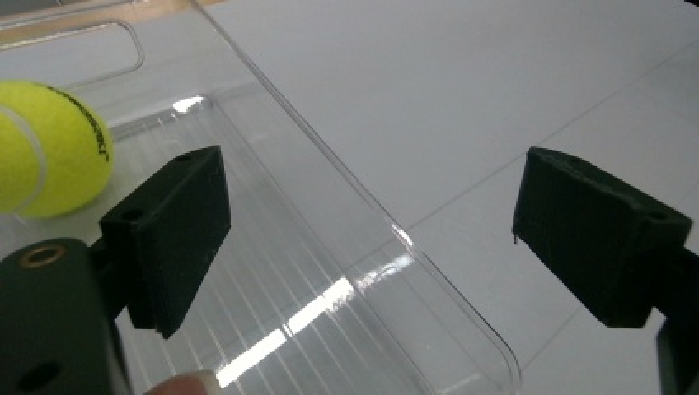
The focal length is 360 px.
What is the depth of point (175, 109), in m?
0.255
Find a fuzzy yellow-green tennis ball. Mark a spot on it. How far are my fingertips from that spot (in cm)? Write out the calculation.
Where the fingertips would meet: at (365, 182), depth ≈ 10.8 cm
Fuzzy yellow-green tennis ball: at (56, 158), depth ≈ 16.2 cm
Ahead = object depth − fingertip depth = 16.2 − 10.8 = 5.4 cm
Right of the fingertips ≈ -13.8 cm
Down from the fingertips ≈ -1.3 cm
Total distance = √(ahead² + right² + down²) = √(5.4² + (-13.8)² + (-1.3)²) = 14.9 cm
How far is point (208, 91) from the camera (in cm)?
27.0
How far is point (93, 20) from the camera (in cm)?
34.4
